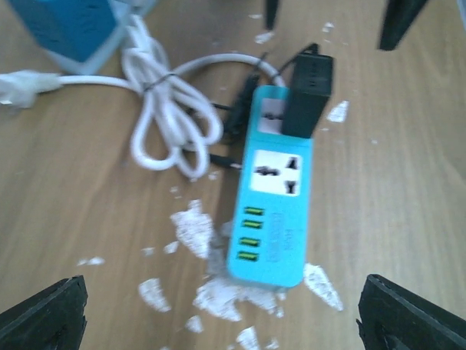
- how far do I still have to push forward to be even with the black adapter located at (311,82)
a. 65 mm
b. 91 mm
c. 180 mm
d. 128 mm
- d.
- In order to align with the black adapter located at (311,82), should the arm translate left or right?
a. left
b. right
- b.
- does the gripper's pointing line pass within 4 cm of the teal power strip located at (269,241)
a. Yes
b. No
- b.
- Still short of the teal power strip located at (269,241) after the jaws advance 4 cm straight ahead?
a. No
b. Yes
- b.
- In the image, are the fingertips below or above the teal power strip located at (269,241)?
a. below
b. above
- a.
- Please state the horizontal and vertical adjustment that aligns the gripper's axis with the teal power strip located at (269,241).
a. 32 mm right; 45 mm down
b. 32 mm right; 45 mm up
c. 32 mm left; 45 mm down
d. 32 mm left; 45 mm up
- a.
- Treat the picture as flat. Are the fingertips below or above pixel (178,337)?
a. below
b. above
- b.
